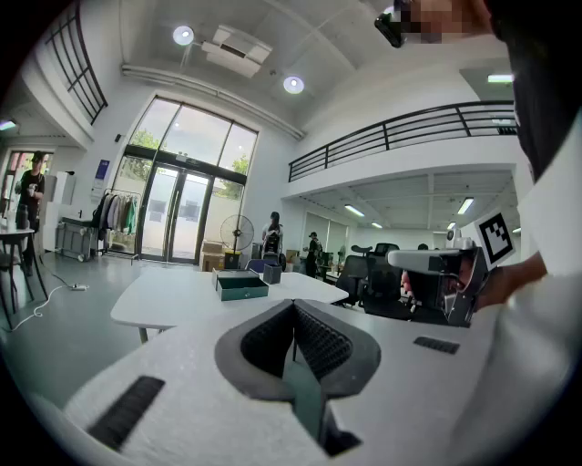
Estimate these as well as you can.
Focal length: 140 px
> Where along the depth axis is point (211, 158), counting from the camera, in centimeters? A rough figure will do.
341 centimeters.
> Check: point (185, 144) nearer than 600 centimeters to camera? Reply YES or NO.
YES.
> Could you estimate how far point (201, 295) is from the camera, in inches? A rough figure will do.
21 inches.
